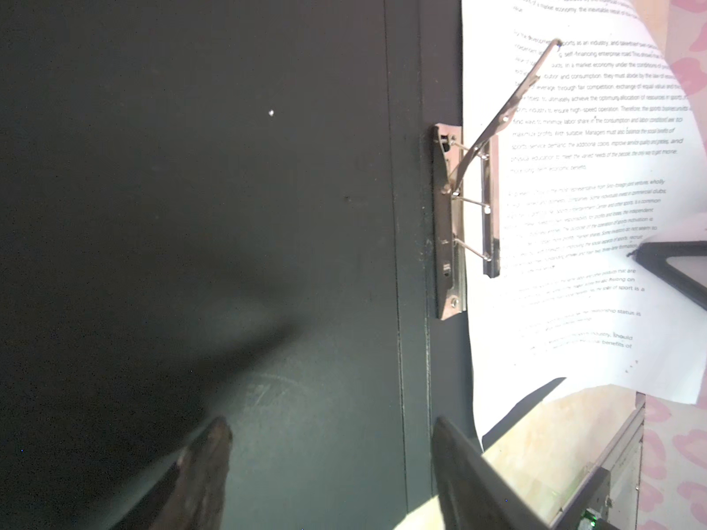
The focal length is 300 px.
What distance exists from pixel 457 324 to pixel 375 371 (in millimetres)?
68

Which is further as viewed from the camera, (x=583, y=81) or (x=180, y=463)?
(x=583, y=81)

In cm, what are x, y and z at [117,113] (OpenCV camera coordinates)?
(-6.7, -4.0, 7.8)

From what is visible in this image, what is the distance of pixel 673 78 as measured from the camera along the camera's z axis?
9.57 inches

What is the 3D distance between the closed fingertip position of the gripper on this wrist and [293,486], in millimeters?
52

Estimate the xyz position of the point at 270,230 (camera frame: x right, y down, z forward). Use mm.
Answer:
(-32, -12, 109)

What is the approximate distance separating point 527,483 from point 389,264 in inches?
10.42

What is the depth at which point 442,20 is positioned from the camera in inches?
6.23

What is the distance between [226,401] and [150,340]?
3.4 centimetres

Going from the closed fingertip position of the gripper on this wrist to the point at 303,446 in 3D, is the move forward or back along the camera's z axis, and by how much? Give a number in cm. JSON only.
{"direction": "forward", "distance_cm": 3.3}

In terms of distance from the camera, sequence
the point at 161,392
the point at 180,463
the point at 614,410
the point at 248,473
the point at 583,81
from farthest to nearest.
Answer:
1. the point at 614,410
2. the point at 583,81
3. the point at 248,473
4. the point at 161,392
5. the point at 180,463

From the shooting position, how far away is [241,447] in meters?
0.110

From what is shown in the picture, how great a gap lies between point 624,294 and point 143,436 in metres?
0.327

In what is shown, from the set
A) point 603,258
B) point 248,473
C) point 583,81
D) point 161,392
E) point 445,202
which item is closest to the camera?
point 161,392

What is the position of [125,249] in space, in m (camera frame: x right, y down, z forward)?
(-0.068, -0.004, 0.082)

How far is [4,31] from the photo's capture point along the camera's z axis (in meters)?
0.063

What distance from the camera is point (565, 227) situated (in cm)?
23.0

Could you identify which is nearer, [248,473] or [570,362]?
[248,473]

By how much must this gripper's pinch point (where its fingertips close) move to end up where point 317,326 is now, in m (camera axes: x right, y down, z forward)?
(-0.007, -0.026, 0.032)

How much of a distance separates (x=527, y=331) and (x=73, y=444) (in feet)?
0.851

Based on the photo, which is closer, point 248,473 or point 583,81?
point 248,473

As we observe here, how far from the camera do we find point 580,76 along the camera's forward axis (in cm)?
21.6

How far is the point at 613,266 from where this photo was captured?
0.254 meters

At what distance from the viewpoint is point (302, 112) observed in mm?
113

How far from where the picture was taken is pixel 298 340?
0.397 feet

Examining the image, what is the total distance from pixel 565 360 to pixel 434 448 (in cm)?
22.6

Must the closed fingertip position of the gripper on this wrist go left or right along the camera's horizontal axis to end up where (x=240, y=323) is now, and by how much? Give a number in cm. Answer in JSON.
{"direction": "left", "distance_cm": 3.2}
